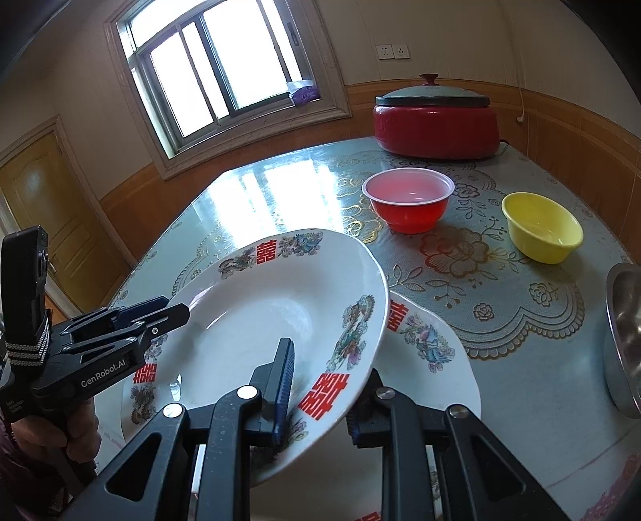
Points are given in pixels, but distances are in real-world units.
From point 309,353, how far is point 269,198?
428 millimetres

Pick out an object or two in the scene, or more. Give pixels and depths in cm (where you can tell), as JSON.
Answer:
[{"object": "small opaque yellow plastic bowl", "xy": [541, 227]}, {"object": "translucent red plastic bowl", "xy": [409, 204], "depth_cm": 23.9}, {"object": "bench", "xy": [521, 361]}, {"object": "glossy white ceramic plate", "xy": [281, 305], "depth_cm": 17.7}, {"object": "brushed stainless-steel bowl", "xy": [625, 341]}]

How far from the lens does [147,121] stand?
117.8 cm

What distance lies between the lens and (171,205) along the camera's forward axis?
1.663 meters

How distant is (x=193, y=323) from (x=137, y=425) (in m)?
0.102

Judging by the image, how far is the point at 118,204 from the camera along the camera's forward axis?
1691mm

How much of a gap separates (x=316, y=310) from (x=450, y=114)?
0.488m

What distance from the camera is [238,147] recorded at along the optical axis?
1.311 metres

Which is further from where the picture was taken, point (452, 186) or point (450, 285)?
point (452, 186)

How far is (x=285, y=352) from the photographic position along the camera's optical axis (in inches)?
4.05

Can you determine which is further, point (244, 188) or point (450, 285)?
point (244, 188)

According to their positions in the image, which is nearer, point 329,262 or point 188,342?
point 329,262

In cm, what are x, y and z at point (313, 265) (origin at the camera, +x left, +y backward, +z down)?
(0.1, -16.8, -1.0)

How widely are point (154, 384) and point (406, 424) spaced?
0.176 metres

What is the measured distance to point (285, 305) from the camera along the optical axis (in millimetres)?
175

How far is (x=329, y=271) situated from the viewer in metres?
0.153

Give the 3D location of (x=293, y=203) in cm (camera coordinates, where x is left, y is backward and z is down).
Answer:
(4.3, -44.3, -14.1)

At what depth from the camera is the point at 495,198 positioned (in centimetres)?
30.1
